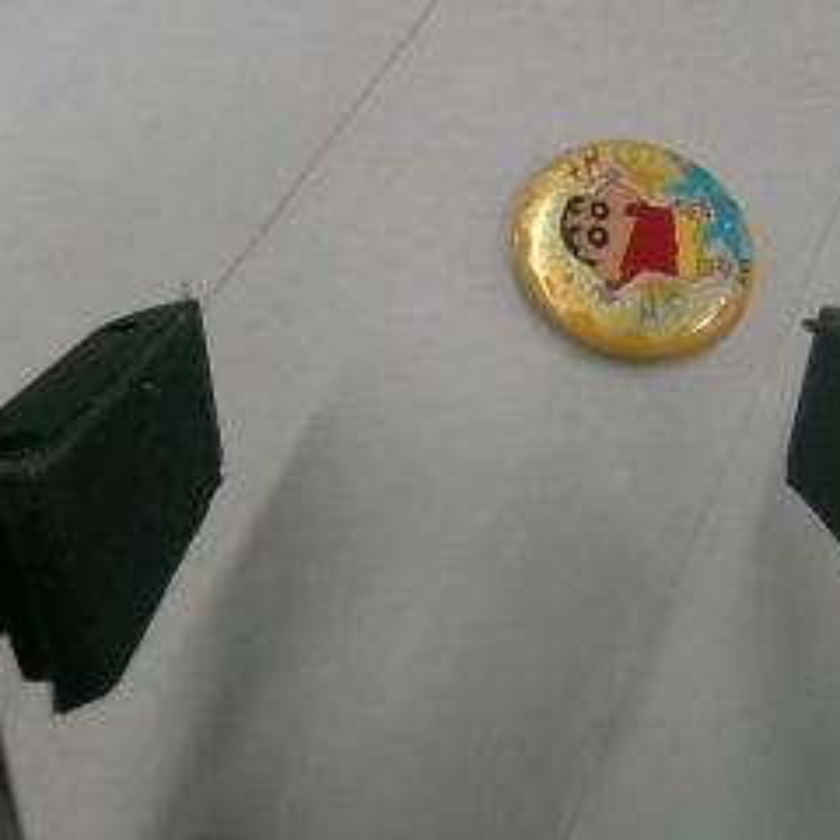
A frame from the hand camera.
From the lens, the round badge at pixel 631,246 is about 133 mm away.
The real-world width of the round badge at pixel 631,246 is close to 42 mm.
